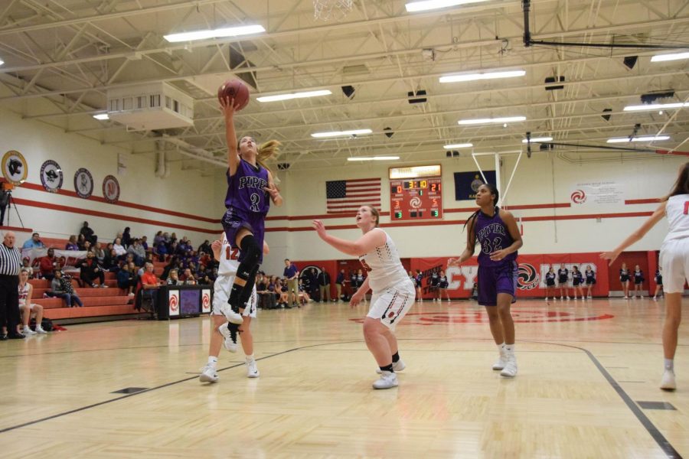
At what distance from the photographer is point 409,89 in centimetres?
2050

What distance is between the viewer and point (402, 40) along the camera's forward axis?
16.5 m

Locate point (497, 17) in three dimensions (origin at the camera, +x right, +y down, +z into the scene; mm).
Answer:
(4109, -5716, 14922)

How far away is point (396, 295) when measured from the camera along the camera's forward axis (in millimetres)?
4742

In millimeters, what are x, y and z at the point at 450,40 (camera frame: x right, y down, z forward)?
(3235, -5781, 16922)

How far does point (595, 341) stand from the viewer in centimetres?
754

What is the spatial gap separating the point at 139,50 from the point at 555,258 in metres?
20.5

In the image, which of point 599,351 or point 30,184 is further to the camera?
point 30,184

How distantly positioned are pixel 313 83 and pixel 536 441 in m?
18.3

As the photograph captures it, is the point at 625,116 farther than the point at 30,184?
Yes

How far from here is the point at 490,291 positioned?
5.15 meters

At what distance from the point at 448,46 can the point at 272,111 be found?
24.6 feet

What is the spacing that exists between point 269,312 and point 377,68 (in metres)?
9.14

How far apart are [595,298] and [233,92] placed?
2460 centimetres

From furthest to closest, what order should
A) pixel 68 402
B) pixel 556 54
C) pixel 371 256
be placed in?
pixel 556 54
pixel 371 256
pixel 68 402

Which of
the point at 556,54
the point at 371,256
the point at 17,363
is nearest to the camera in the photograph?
the point at 371,256

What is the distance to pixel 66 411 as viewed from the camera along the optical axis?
3.64 metres

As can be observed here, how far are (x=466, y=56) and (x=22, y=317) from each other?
14428 mm

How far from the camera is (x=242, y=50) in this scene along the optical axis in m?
16.4

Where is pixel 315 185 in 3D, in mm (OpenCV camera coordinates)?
(-1590, -2375, 29922)

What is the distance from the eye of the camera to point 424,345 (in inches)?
297

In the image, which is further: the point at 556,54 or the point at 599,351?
the point at 556,54

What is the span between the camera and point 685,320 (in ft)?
37.2
